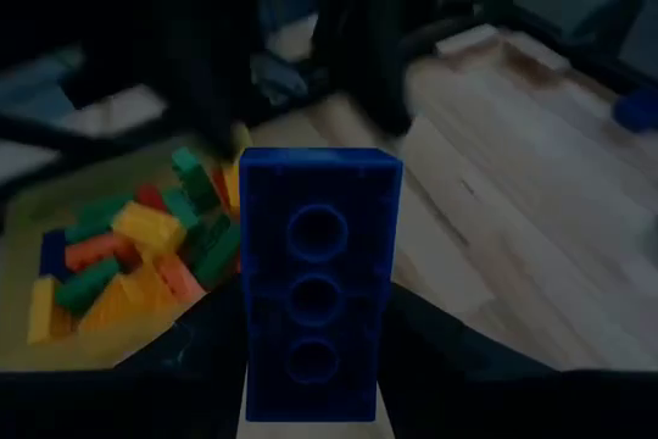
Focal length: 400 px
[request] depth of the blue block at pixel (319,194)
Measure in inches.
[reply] 3.0 in
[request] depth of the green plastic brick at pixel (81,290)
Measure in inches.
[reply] 14.0 in
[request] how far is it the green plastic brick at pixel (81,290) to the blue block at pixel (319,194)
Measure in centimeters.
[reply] 34.0 cm
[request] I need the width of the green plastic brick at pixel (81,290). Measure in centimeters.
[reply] 2.8 cm
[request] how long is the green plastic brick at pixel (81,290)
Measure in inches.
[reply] 2.4 in
